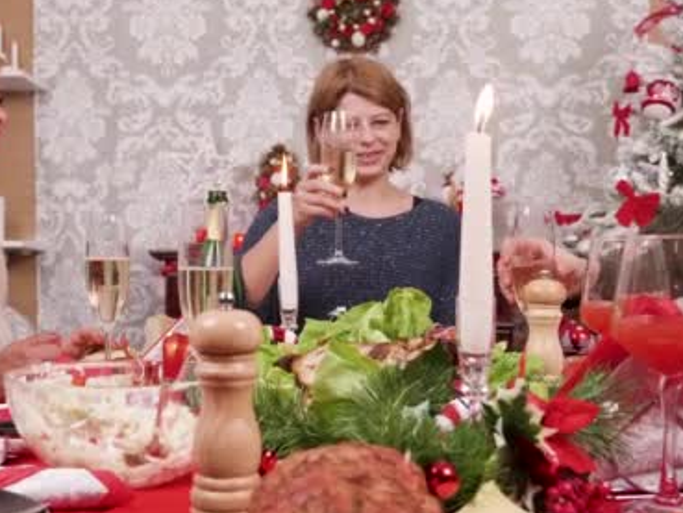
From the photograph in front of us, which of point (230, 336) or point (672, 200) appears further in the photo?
point (672, 200)

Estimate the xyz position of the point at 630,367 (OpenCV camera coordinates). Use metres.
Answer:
(0.29, 0.11, 1.02)

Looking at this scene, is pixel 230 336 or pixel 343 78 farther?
pixel 343 78

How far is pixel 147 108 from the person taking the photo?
17.5ft

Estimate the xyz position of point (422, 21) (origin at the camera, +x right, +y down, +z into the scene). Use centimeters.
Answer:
(42, -122, 532)

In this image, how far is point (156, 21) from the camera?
5.32 metres

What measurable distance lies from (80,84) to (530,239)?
4.38 m

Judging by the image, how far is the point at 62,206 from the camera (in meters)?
5.33

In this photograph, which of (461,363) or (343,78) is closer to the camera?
(461,363)

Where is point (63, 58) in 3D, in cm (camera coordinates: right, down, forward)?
(-146, -104, 530)

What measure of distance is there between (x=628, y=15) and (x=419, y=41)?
1080 mm

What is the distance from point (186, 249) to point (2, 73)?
369 centimetres

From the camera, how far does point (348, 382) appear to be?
3.31 feet

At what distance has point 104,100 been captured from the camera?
5325 mm

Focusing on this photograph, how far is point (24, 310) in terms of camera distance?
5.31m

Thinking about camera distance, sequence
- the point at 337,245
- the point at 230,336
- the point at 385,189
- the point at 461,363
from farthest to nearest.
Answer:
the point at 385,189, the point at 337,245, the point at 461,363, the point at 230,336

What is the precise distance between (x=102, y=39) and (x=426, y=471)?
4.94 m

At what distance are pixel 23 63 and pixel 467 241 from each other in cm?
484

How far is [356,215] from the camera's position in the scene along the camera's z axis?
345 cm

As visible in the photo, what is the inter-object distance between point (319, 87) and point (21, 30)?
102 inches

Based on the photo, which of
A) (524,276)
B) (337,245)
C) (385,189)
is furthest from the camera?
(385,189)

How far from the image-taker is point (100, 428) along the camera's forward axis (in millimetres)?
1011

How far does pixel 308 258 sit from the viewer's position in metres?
3.28
